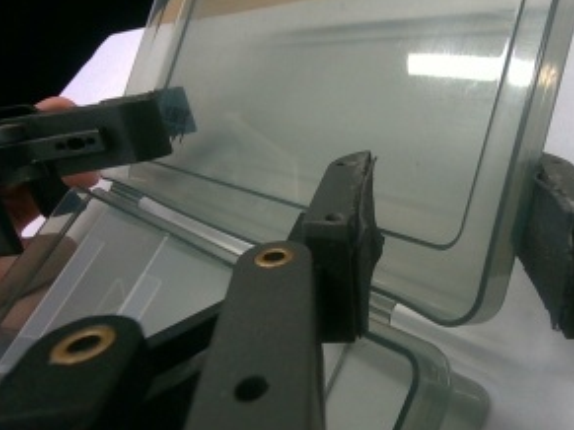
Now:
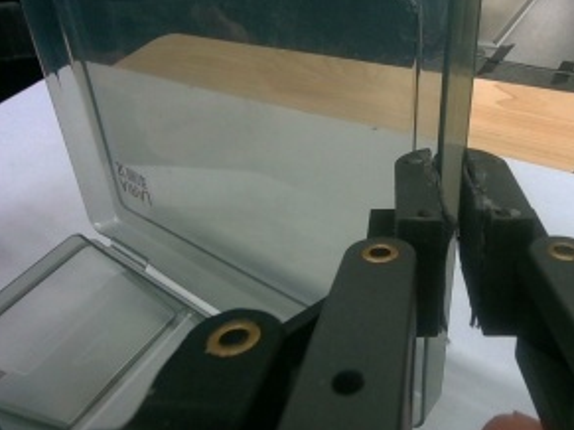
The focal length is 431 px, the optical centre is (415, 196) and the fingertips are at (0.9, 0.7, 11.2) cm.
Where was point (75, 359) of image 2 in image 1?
[98, 306]
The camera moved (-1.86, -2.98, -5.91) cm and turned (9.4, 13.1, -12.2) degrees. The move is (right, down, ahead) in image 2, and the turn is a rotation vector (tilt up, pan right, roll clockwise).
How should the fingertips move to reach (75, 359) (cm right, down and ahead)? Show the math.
Same point in image 1: (98, 306)
Lens distortion: small
Without the rotation = (98, 306) rotated by (-9.4, -13.1, 12.2) degrees = (-145, 318)
Disparity in x = -145 − 75 = -220 px
Pixels from centre = -145 − 415 = -560 px
Depth = (focal length × move right − pixels from centre × move ahead) ÷ disparity = (431 × (-1.86) − (-560) × (-5.91)) ÷ (-220) = (-801.66 − 3309.6) ÷ (-220) = -4111.26 ÷ (-220) = 18.7 cm
Right of the camera ≈ -14.9 cm
Down from the camera ≈ 7.2 cm
From the fingertips = (right, down, depth) − fingertips = (-14.9, 7.2, 18.7) − (0.9, 0.7, 11.2) = (-15.8, 6.5, 7.5) cm
Between the fingers? no
